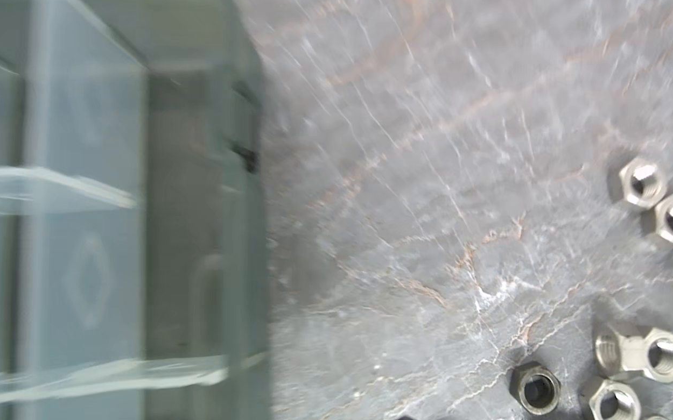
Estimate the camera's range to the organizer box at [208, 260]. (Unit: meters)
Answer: I'd say 0.193m.
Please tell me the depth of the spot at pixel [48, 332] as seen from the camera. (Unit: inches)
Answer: Somewhere near 5.7in.
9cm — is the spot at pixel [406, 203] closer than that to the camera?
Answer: Nope.
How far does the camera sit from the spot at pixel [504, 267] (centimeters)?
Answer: 17.1cm or so.
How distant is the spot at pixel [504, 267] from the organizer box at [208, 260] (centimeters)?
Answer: They're about 14.9cm apart.
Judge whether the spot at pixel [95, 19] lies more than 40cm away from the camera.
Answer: Nope.
